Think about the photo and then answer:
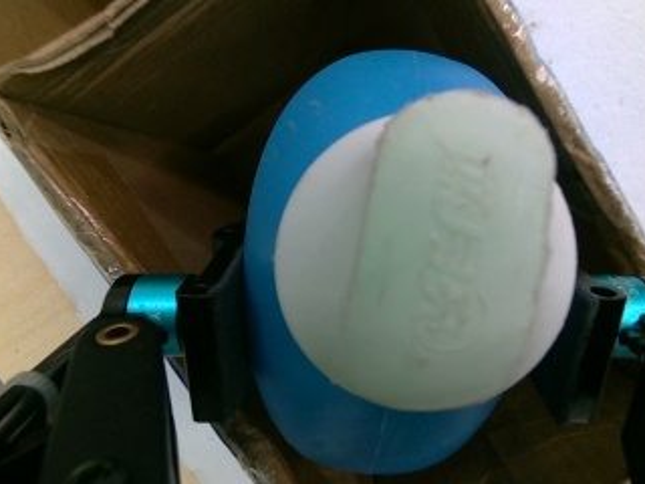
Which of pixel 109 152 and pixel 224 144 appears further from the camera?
pixel 224 144

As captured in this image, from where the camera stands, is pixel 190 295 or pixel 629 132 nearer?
pixel 190 295

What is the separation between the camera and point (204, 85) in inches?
6.04

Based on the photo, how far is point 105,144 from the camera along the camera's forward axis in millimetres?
122

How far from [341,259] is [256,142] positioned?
0.638 ft

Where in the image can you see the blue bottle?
(317, 182)

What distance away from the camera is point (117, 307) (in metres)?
0.081

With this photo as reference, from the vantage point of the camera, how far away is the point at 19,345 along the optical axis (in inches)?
11.14

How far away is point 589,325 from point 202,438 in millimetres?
254

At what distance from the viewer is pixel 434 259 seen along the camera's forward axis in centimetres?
6.1

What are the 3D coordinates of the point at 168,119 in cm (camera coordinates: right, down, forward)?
(-5.6, -4.4, 16.1)

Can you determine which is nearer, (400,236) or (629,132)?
(400,236)

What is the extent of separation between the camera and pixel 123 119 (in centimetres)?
13.7

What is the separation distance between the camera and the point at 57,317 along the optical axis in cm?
27.7

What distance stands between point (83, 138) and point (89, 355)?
6.8cm

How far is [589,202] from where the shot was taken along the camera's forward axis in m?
0.098

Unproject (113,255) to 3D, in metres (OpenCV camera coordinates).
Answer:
(-0.044, 0.003, 0.094)

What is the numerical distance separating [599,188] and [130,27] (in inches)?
4.24
